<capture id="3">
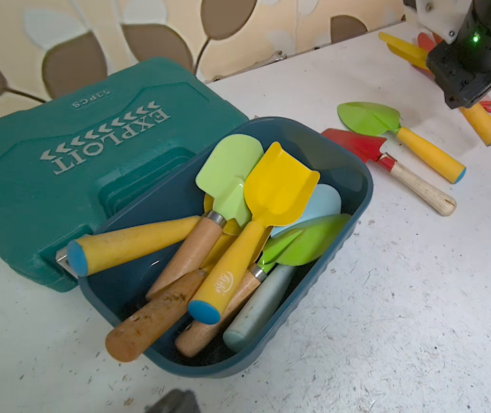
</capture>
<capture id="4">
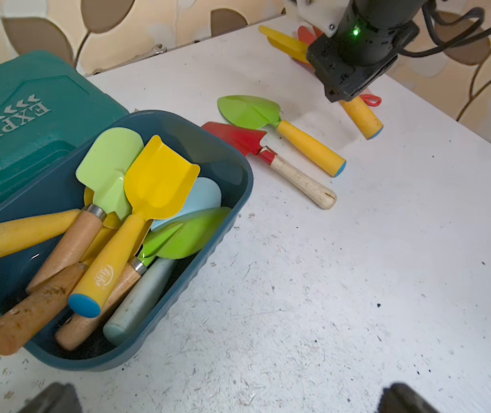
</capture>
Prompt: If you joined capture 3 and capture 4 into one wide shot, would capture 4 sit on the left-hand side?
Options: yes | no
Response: no

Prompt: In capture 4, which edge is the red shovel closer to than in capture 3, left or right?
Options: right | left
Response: left

